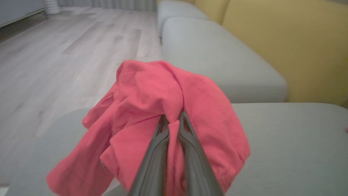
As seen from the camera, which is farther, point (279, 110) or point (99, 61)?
point (99, 61)

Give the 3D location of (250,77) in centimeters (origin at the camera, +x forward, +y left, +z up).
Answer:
(60.8, -35.3, 12.4)

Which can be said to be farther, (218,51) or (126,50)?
(126,50)

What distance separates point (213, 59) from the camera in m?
0.670

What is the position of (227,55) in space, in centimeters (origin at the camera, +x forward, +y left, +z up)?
(71.7, -28.9, 26.3)

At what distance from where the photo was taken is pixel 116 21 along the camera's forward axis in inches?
88.83

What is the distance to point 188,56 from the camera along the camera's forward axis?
688 mm

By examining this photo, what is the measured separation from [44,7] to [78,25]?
73.7 centimetres

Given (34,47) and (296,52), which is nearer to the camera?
(296,52)

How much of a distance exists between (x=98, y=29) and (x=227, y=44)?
1901mm

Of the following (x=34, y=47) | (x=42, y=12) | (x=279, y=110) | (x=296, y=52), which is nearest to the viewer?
(x=279, y=110)

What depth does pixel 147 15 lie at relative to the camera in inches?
108.08

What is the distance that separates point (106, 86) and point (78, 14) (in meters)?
2.389

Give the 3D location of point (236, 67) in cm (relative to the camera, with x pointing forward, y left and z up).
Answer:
(64.3, -30.2, 17.9)

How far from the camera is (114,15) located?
8.411ft

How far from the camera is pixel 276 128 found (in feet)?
1.154

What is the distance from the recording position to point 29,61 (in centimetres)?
115.5

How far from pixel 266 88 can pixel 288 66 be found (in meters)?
0.240

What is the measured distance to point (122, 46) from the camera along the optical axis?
1.547 m

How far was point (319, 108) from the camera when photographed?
0.460 m

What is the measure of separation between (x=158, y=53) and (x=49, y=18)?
2.201 m

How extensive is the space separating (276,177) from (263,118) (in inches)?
6.82

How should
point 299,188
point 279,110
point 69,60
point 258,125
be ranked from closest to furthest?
1. point 299,188
2. point 258,125
3. point 279,110
4. point 69,60
